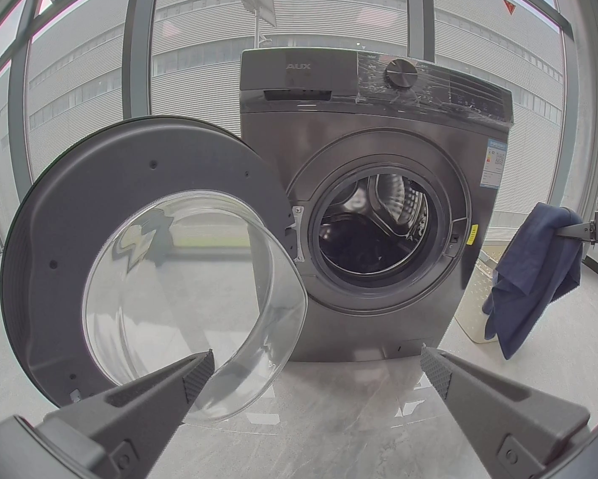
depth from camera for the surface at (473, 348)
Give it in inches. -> It's 25.1 inches away.
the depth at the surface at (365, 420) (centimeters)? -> Estimated at 47.9 centimeters.
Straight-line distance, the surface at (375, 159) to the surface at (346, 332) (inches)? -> About 18.1 inches.
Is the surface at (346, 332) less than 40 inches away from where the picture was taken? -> Yes.
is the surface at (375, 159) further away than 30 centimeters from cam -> Yes.
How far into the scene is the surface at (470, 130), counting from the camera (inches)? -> 13.6 inches from the camera.
